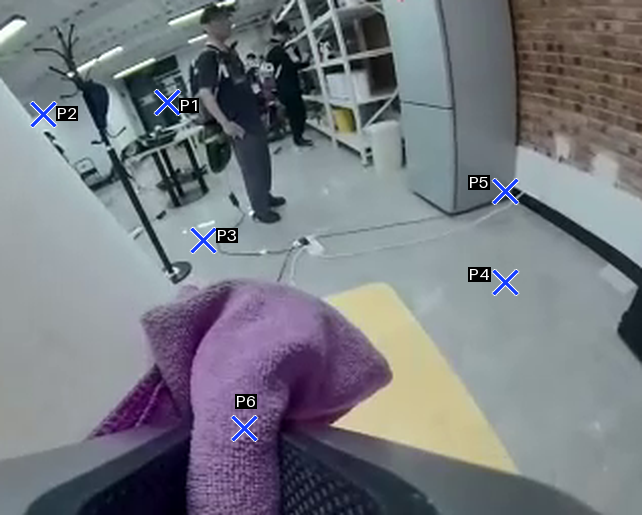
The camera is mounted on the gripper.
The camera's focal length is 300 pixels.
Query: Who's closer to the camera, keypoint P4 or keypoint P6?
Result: Keypoint P6 is closer to the camera.
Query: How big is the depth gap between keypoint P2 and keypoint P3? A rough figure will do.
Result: It's 1.0 m deeper.
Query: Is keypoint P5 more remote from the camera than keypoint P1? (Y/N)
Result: N
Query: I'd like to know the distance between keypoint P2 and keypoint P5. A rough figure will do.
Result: 6.0 m or so.
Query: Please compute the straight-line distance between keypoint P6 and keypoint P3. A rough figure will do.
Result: Roughly 2.5 m.
